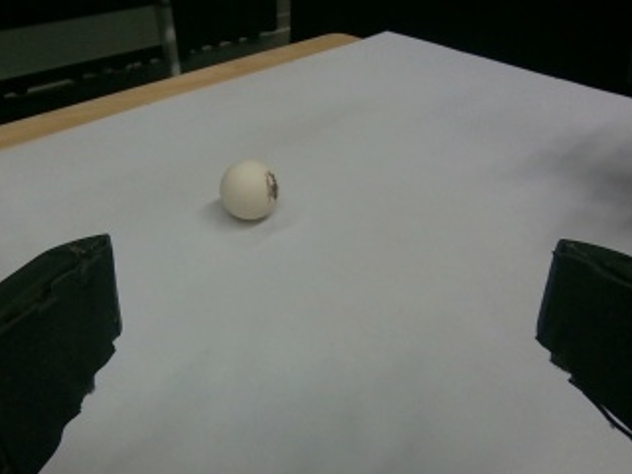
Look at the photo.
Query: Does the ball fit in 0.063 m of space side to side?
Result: yep
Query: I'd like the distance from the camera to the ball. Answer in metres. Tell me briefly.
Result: I'd say 0.274 m.
